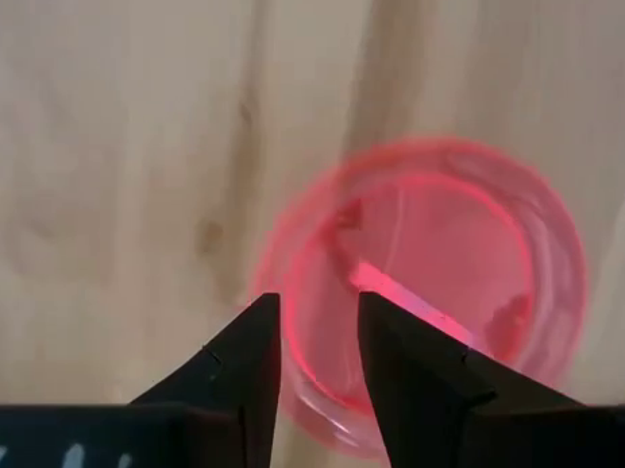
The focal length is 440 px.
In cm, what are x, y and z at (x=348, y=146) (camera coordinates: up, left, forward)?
(4.0, -1.6, 20.4)

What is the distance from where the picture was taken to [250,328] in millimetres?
82

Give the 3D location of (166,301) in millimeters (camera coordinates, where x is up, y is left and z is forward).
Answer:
(-32, 70, 204)

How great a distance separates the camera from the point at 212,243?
0.664 feet

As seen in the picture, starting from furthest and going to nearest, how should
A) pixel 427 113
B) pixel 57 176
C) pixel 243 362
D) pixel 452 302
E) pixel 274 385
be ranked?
pixel 452 302 → pixel 427 113 → pixel 57 176 → pixel 274 385 → pixel 243 362

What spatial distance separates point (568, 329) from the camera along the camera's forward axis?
249 mm

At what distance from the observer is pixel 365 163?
0.207 m

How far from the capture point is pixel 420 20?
19.8 centimetres

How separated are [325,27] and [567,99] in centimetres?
12.2

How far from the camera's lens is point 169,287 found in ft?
0.667

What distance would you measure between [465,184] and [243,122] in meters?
0.110

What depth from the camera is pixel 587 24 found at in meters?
0.213

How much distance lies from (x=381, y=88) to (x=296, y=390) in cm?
15.3

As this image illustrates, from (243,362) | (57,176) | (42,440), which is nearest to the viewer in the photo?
(42,440)

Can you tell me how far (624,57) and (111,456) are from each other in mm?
268

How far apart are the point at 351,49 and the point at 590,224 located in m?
0.153

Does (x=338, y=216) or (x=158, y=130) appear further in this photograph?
(x=338, y=216)

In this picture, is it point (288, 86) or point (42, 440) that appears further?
point (288, 86)

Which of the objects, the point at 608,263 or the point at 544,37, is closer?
the point at 544,37

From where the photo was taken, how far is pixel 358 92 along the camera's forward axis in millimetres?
200

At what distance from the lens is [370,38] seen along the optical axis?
19.6 centimetres

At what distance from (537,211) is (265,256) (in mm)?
139

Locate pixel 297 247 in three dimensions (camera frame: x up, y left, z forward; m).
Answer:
(-0.007, 0.008, 0.209)
